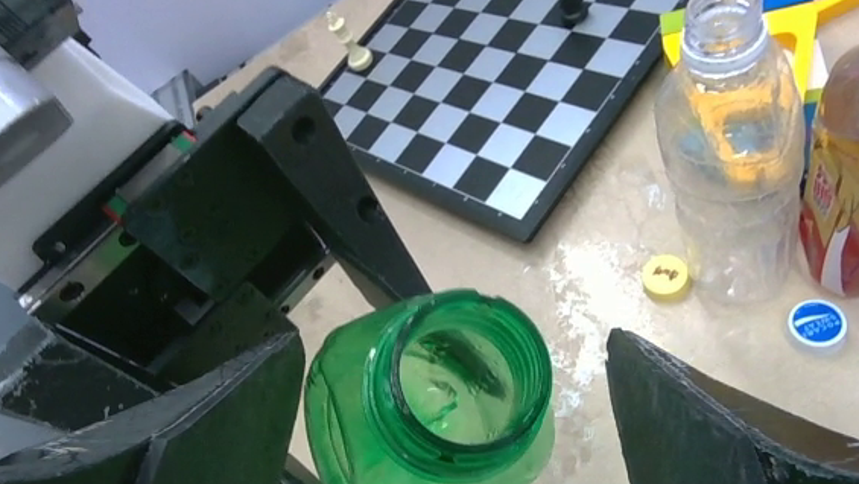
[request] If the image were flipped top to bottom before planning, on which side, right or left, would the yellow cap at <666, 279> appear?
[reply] Right
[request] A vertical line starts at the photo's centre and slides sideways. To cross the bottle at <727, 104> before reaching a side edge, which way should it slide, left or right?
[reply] Right
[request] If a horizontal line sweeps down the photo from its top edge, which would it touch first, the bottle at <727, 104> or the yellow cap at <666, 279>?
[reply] The bottle
